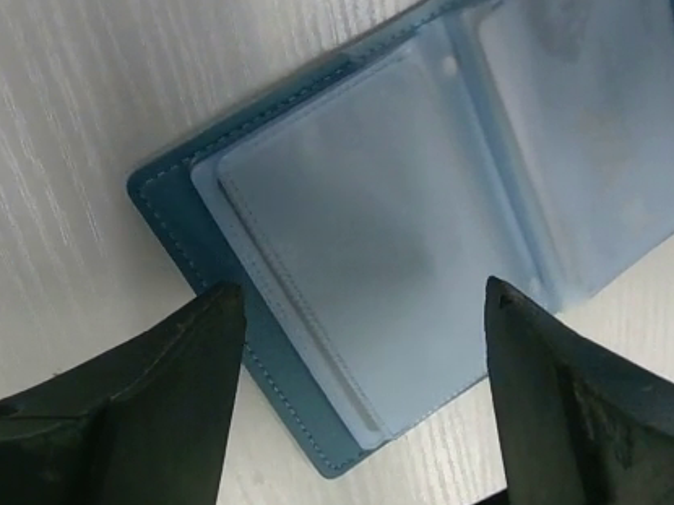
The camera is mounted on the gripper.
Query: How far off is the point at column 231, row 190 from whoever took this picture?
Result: 5.7 inches
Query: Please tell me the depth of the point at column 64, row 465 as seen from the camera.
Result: 2.5 inches
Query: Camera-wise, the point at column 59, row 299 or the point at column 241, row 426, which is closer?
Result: The point at column 59, row 299
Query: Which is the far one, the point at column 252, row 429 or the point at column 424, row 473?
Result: The point at column 424, row 473
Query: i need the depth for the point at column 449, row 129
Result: 6.1 inches
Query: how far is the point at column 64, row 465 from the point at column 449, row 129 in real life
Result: 4.7 inches
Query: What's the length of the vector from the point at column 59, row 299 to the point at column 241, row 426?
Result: 2.3 inches
